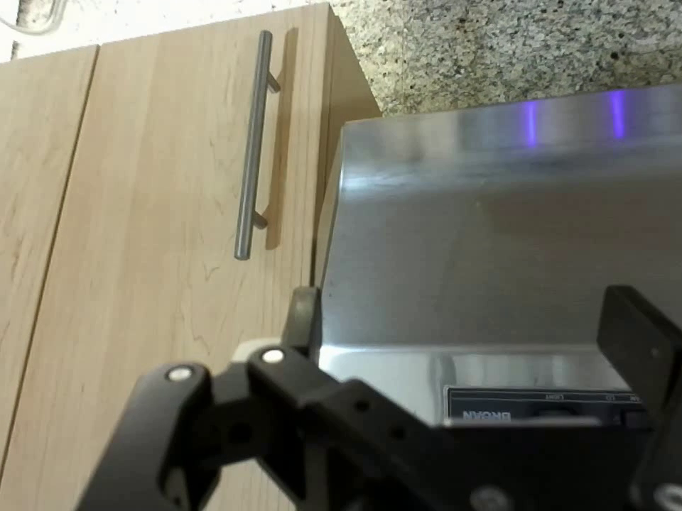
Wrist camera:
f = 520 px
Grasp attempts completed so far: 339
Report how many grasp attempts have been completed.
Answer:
339 grasp attempts
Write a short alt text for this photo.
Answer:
Robot gripper near a wooden cabinet and a Broan metal appliance
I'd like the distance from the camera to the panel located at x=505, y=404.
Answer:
Approximately 32.5 centimeters.
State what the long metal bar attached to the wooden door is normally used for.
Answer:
Pulling the door open or closed
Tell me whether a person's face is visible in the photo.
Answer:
No, none is visible.
